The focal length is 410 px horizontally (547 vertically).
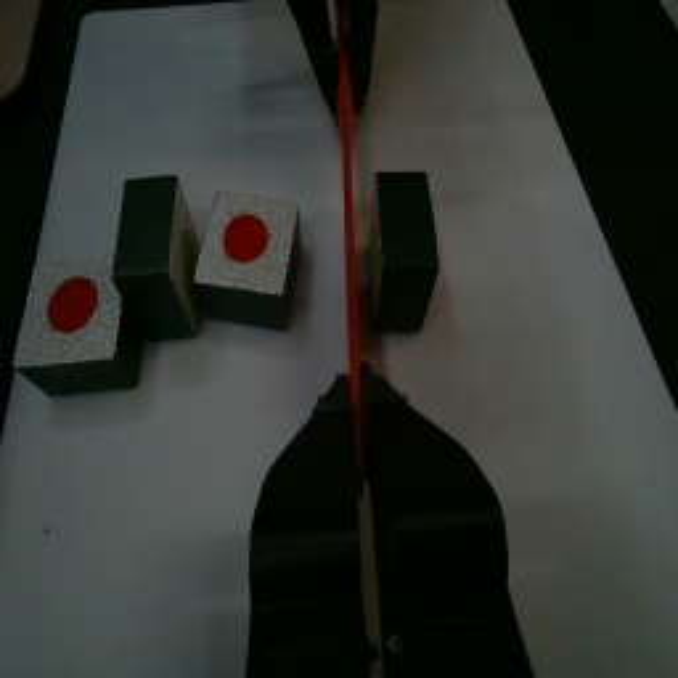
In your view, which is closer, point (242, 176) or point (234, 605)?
point (234, 605)

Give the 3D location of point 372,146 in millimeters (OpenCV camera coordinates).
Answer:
(15, -67, 183)

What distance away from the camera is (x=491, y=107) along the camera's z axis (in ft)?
0.629

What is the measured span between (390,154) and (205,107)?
0.089 metres

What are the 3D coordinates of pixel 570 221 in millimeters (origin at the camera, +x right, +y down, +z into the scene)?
(99, -40, 173)

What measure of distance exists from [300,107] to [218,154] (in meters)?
0.042

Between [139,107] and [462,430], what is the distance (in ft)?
0.593

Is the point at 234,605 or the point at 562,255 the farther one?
the point at 562,255

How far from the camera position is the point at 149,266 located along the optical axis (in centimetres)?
12.8

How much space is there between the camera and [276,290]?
0.138 m

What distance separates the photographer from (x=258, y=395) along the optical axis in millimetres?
146

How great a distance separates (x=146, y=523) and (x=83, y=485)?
24 mm

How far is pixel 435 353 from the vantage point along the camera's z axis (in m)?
0.153

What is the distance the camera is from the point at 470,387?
5.89 inches

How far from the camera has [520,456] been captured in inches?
5.60

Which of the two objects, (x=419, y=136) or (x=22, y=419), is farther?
(x=419, y=136)

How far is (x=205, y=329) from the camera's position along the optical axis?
0.505ft
